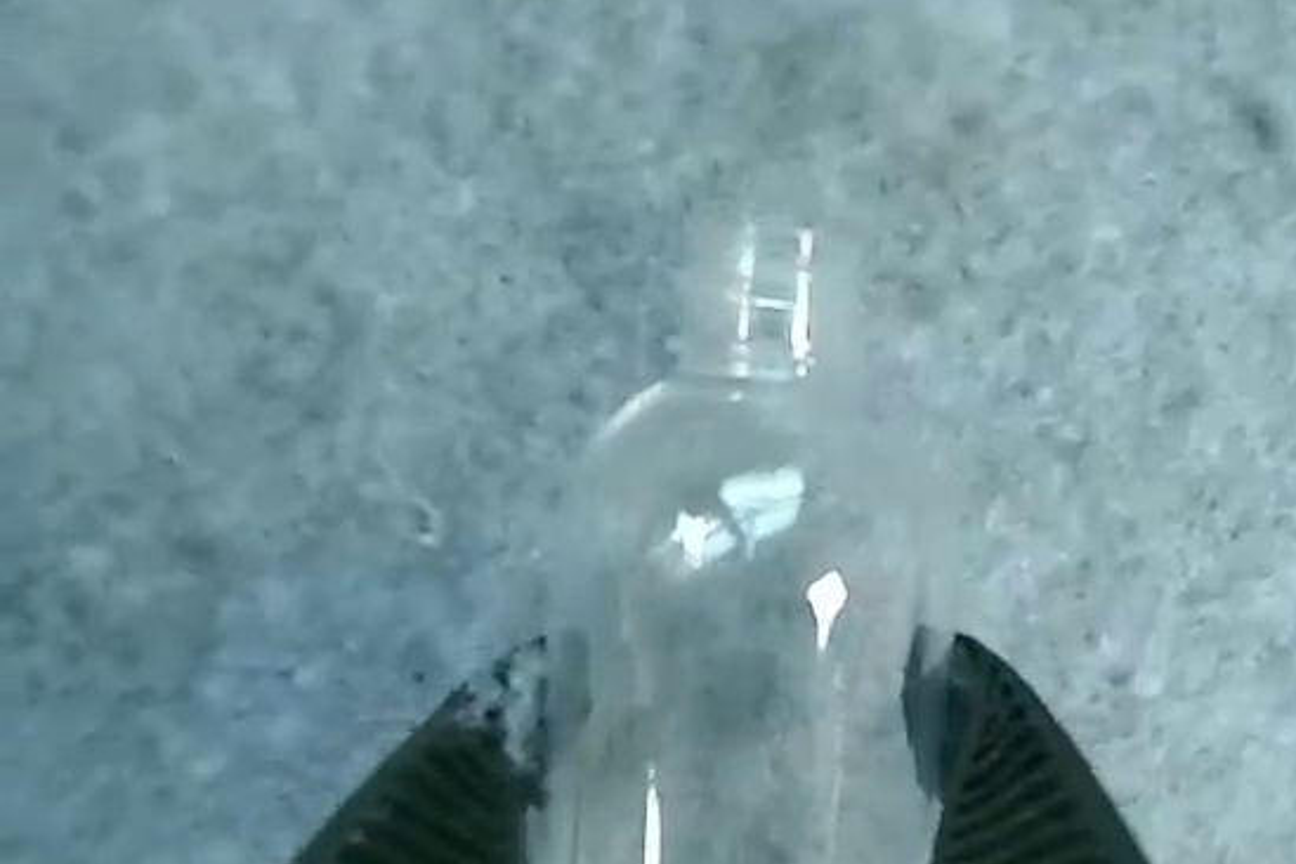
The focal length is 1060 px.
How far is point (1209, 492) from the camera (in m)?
0.149
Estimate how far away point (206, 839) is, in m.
0.128
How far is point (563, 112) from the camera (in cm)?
13.0
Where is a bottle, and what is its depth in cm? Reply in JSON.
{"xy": [732, 834], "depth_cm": 13.2}
